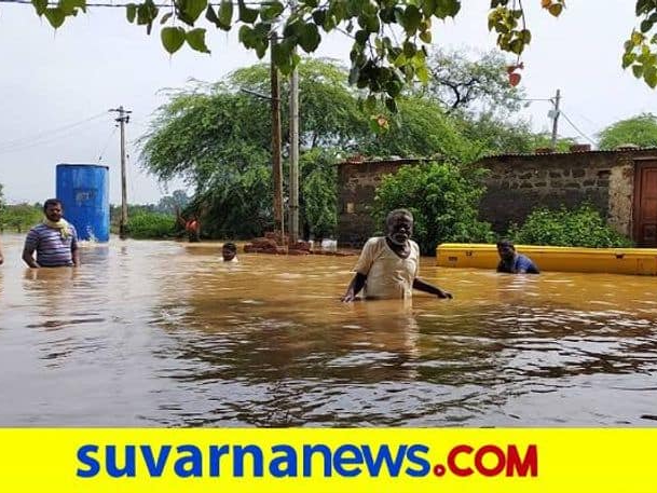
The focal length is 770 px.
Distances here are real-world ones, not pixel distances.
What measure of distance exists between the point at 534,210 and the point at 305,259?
6435 millimetres

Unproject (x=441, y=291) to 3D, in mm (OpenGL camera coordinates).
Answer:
(1314, -526, -8987)

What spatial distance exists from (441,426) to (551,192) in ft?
58.7

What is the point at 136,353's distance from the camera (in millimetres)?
5401

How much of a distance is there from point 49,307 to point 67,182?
2092cm

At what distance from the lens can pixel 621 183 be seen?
19343 millimetres

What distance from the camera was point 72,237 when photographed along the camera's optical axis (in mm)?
12223

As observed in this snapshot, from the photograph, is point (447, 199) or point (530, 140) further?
point (530, 140)

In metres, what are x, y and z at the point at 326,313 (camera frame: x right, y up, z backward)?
(-0.02, -0.68, -7.89)

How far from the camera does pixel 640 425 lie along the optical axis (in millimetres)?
3600

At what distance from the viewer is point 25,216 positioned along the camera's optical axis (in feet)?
152

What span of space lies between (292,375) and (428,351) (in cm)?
131

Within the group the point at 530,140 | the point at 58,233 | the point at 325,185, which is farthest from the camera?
the point at 530,140

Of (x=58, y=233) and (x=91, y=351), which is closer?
(x=91, y=351)

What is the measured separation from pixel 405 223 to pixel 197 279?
5.31 metres

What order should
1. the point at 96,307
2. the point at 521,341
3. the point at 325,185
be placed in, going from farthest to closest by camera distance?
1. the point at 325,185
2. the point at 96,307
3. the point at 521,341

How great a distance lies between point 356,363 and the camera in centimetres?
510

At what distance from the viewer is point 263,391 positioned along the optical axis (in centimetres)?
422

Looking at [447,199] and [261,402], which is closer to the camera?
[261,402]

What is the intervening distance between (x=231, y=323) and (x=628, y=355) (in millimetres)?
3421

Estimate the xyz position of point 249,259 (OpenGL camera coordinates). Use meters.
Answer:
(-1.91, -0.31, -18.62)

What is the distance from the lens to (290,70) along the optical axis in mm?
3495

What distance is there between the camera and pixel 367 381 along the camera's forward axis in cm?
450
